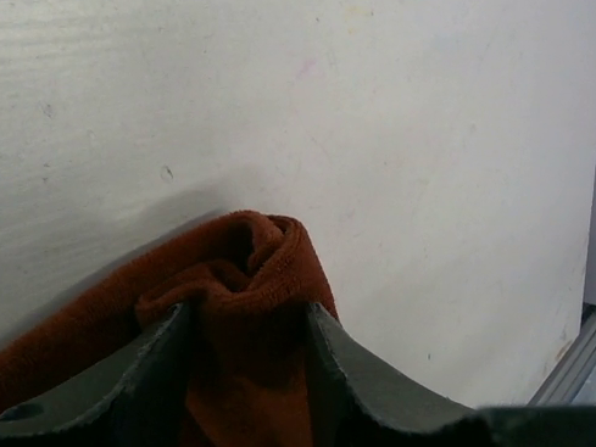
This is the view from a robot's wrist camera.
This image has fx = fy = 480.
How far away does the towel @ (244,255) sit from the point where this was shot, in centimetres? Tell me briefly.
The depth is 16.3 cm.
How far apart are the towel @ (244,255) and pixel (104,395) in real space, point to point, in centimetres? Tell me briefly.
About 8.9 cm, straight-line.
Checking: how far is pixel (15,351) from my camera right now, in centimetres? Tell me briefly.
Looks like 12.9 cm.
